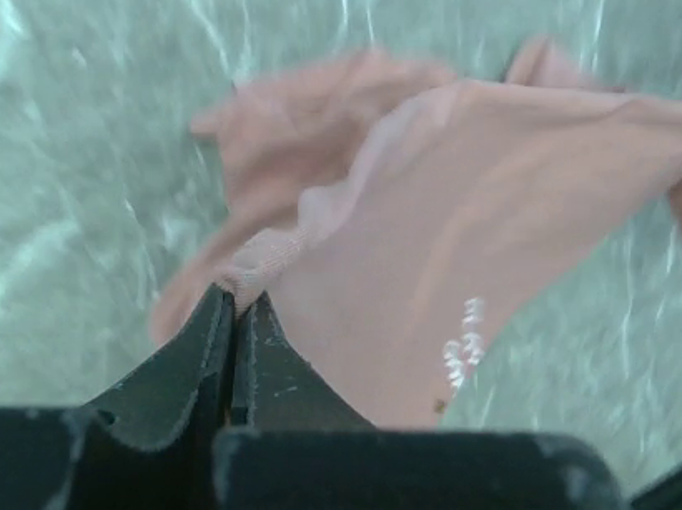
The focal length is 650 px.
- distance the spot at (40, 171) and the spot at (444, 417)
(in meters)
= 0.307
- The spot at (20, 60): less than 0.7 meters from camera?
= yes
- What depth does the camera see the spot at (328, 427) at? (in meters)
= 0.034
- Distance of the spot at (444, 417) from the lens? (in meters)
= 0.457
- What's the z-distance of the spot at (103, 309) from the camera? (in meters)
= 0.372
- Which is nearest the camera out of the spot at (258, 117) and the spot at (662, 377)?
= spot at (258, 117)
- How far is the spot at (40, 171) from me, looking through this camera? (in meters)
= 0.368
